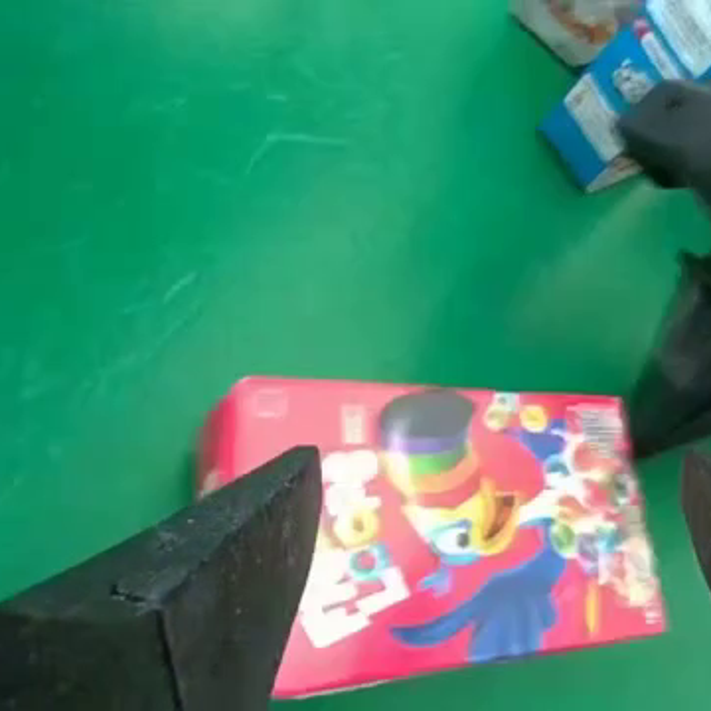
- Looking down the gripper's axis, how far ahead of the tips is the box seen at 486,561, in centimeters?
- 3.9 centimeters
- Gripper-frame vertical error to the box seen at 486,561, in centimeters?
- Down by 4.8 centimeters
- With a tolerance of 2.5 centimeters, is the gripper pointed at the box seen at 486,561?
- No
